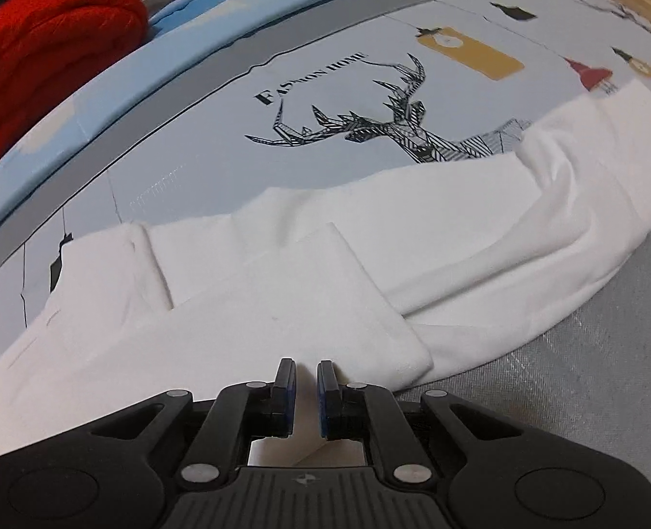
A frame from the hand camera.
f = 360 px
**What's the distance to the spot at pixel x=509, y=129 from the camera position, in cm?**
approximately 24.4 centimetres

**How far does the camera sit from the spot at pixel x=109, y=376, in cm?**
approximately 17.1 centimetres

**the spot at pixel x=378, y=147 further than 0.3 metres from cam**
no

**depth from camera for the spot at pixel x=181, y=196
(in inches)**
approximately 10.6 inches

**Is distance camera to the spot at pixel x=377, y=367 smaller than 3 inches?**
no

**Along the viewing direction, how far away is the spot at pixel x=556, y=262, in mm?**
approximately 177 millimetres

